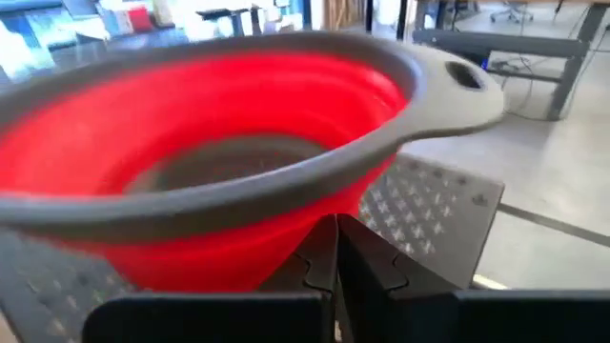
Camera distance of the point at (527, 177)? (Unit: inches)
Approximately 69.5in.
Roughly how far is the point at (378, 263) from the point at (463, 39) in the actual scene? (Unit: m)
Roughly 2.662m.
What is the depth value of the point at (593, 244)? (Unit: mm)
1359mm or so.
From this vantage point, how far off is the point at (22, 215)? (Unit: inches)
Roughly 3.2in.
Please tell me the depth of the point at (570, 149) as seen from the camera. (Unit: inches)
The point at (570, 149) sits about 78.1in away.
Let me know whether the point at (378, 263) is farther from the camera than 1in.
Yes.
